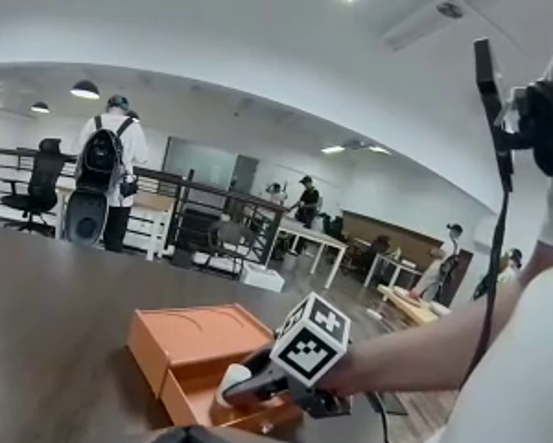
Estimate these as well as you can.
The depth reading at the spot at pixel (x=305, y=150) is 542 cm.
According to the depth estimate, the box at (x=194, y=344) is 41 cm from the camera.
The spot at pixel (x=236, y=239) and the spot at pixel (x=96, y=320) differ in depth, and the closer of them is the spot at pixel (x=96, y=320).
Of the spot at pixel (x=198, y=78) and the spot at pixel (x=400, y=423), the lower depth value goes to the spot at pixel (x=400, y=423).
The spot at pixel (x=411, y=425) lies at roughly 175 cm from the camera.
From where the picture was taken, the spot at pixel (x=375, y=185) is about 621 cm away.
